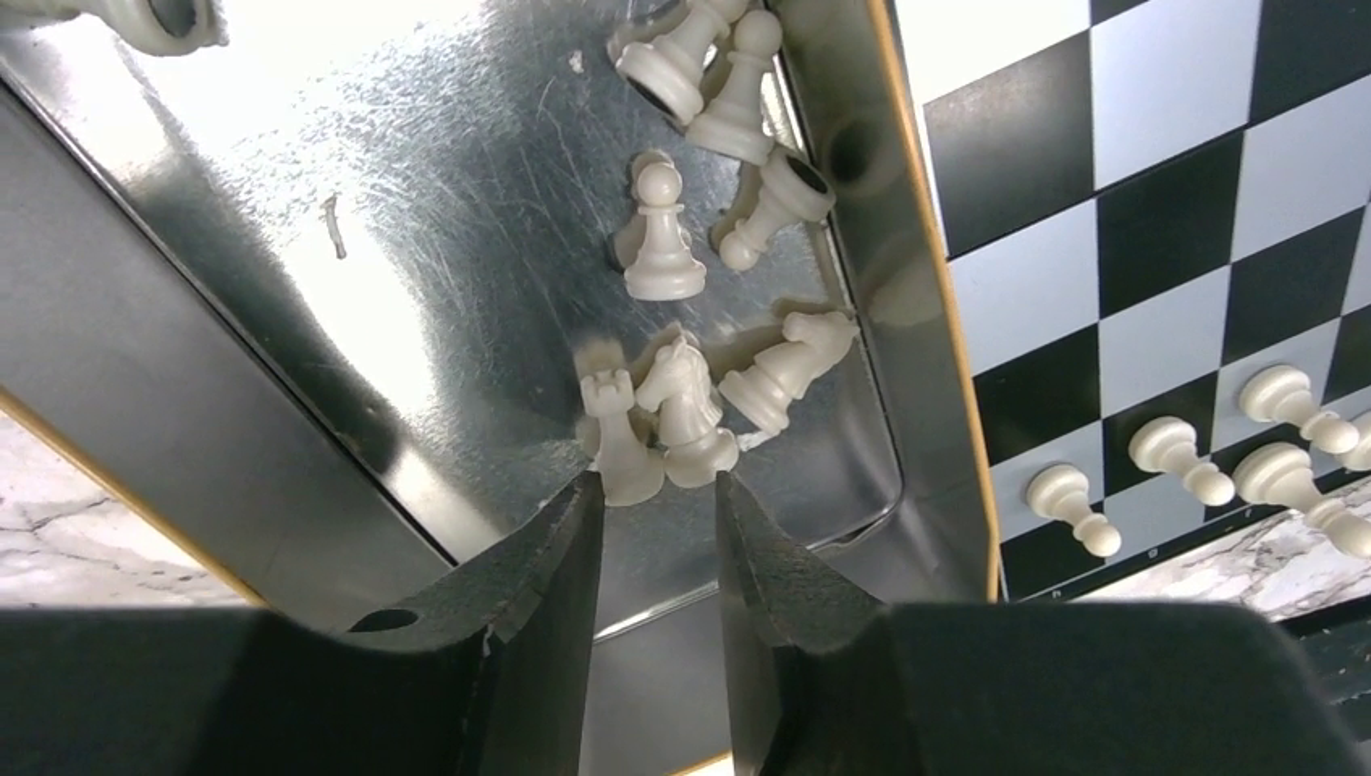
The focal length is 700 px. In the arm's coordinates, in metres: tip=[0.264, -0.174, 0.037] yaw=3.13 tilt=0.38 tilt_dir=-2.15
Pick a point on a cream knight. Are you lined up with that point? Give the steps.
Cream knight: pixel (686, 424)
Going straight down, the gripper lands at: (650, 457)
Offset right in the picture: about 0.008 m
Offset up in the picture: about 0.010 m
Picture right, in the arm's axes = (cos(yaw), sin(yaw)) = (cos(3.13), sin(3.13)) = (-1.000, 0.012)
Picture up, in the arm's axes = (-sin(yaw), cos(yaw)) = (-0.012, -1.000)
Move = offset right * picture right + offset up * picture up = 0.008 * (-1.000, 0.012) + 0.010 * (-0.012, -1.000) = (-0.008, -0.010) m
Goal = tip + move = (0.264, -0.174) + (-0.008, -0.010) = (0.256, -0.184) m
Distance to move = sqrt((-0.008)^2 + (-0.010)^2) = 0.013 m
Lined up (within 0.02 m)? 0.013 < 0.02, so yes
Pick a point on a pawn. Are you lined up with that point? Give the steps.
Pawn: pixel (660, 243)
Going straight down, the gripper lands at: (650, 457)
Offset right in the picture: about 0.003 m
Offset up in the picture: about 0.049 m
Picture right, in the arm's axes = (cos(yaw), sin(yaw)) = (cos(3.13), sin(3.13)) = (-1.000, 0.012)
Picture up, in the arm's axes = (-sin(yaw), cos(yaw)) = (-0.012, -1.000)
Move = offset right * picture right + offset up * picture up = 0.003 * (-1.000, 0.012) + 0.049 * (-0.012, -1.000) = (-0.004, -0.049) m
Goal = tip + move = (0.264, -0.174) + (-0.004, -0.049) = (0.260, -0.223) m
Distance to move = sqrt((-0.004)^2 + (-0.049)^2) = 0.049 m
Lined up (within 0.02 m)? 0.049 >= 0.02, so no
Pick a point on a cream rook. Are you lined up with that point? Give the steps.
Cream rook: pixel (611, 424)
Going straight down, the gripper lands at: (650, 457)
Offset right in the picture: about -0.008 m
Offset up in the picture: about 0.009 m
Picture right, in the arm's axes = (cos(yaw), sin(yaw)) = (cos(3.13), sin(3.13)) = (-1.000, 0.012)
Picture up, in the arm's axes = (-sin(yaw), cos(yaw)) = (-0.012, -1.000)
Move = offset right * picture right + offset up * picture up = -0.008 * (-1.000, 0.012) + 0.009 * (-0.012, -1.000) = (0.008, -0.009) m
Goal = tip + move = (0.264, -0.174) + (0.008, -0.009) = (0.272, -0.183) m
Distance to move = sqrt(0.008^2 + (-0.009)^2) = 0.012 m
Lined up (within 0.02 m)? 0.012 < 0.02, so yes
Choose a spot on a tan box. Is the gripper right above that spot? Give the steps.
Tan box: pixel (404, 227)
Going straight down, the gripper lands at: (650, 457)
Offset right in the picture: about -0.043 m
Offset up in the picture: about 0.054 m
Picture right, in the arm's axes = (cos(yaw), sin(yaw)) = (cos(3.13), sin(3.13)) = (-1.000, 0.012)
Picture up, in the arm's axes = (-sin(yaw), cos(yaw)) = (-0.012, -1.000)
Move = offset right * picture right + offset up * picture up = -0.043 * (-1.000, 0.012) + 0.054 * (-0.012, -1.000) = (0.042, -0.055) m
Goal = tip + move = (0.264, -0.174) + (0.042, -0.055) = (0.306, -0.229) m
Distance to move = sqrt(0.042^2 + (-0.055)^2) = 0.069 m
Lined up (within 0.02 m)? 0.069 >= 0.02, so no
